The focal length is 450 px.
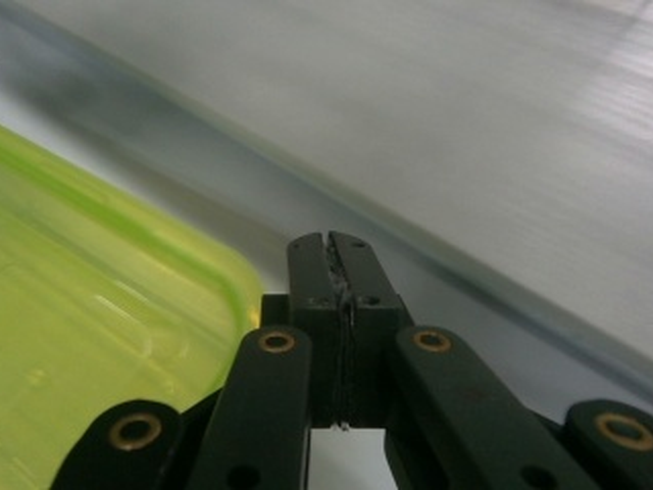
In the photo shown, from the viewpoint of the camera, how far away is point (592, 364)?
141 mm

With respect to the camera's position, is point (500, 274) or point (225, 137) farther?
point (225, 137)

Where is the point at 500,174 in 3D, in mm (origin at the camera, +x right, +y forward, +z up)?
(59, 157, 24)

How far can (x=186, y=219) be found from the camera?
0.552ft

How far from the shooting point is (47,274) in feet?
0.51

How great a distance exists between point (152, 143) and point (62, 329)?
8.6 cm

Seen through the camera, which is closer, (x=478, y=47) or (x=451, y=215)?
(x=451, y=215)

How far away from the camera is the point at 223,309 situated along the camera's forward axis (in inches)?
5.66

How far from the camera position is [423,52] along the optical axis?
0.610 ft

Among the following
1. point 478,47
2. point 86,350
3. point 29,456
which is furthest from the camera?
point 478,47

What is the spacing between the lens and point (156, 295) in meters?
0.15

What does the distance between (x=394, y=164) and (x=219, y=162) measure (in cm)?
7.2

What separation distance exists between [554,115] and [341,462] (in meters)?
0.14

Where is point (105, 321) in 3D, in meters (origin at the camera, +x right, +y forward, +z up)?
(-0.076, 0.146, -0.026)

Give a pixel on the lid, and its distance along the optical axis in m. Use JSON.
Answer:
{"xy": [27, 307], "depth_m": 0.149}

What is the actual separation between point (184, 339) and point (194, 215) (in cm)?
5.1

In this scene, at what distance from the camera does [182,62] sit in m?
0.19

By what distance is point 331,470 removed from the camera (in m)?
0.13
